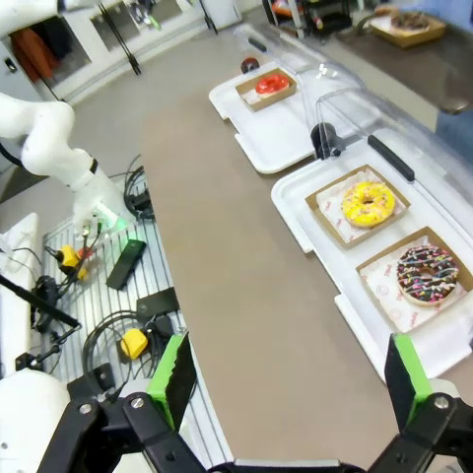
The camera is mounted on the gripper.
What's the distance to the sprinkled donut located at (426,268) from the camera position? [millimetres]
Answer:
About 497 mm
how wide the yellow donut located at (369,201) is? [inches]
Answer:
About 3.7 in
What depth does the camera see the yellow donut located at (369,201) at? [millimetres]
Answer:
About 610 mm
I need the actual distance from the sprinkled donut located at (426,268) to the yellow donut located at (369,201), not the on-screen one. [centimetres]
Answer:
About 16.9 cm
